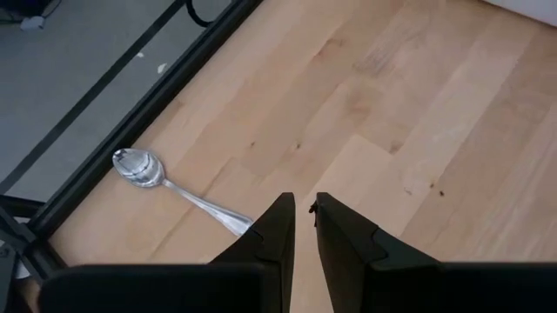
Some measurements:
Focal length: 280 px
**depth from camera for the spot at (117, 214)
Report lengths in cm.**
about 32.2 centimetres

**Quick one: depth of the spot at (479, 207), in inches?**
about 10.3 inches

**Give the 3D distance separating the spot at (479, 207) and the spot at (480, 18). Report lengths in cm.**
about 21.9 centimetres

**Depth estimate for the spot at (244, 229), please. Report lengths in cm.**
about 29.0 centimetres

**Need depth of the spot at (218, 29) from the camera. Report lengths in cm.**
about 35.4 centimetres

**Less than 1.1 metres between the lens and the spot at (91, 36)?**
no

